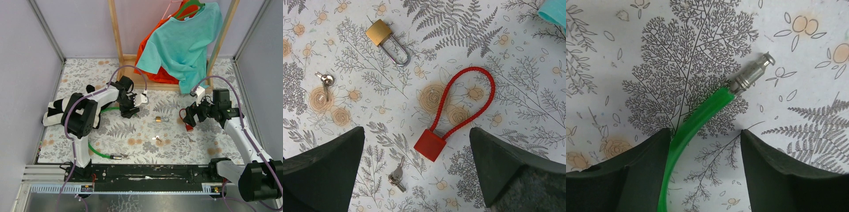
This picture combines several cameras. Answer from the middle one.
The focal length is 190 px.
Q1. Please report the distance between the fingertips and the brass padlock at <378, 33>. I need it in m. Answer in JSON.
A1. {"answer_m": 0.176}

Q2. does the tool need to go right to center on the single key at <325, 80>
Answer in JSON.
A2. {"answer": false}

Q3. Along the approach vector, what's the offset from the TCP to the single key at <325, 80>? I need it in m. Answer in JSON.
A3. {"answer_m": 0.135}

